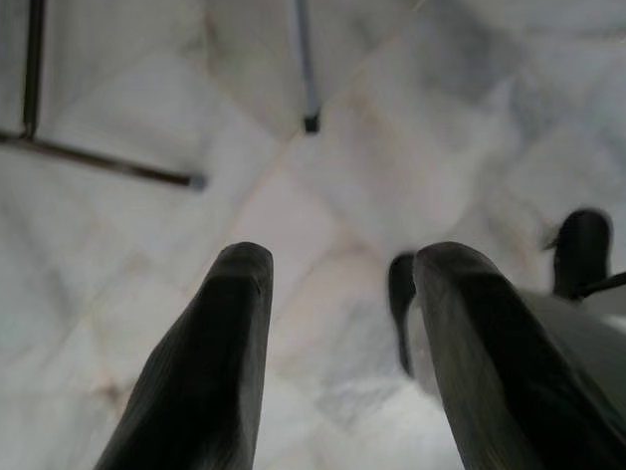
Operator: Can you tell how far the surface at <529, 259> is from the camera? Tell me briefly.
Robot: It's roughly 24.2 inches from the lens.
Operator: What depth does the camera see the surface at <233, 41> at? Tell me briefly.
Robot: I'd say 25.0 inches.
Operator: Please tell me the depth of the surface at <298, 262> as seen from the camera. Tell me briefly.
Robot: Roughly 24.9 inches.
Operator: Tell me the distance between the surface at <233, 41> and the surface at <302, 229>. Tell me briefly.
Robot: Looks like 12.5 inches.
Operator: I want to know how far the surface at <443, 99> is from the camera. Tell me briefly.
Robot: About 24.4 inches from the camera.
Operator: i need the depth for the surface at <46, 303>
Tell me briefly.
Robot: 26.2 inches.
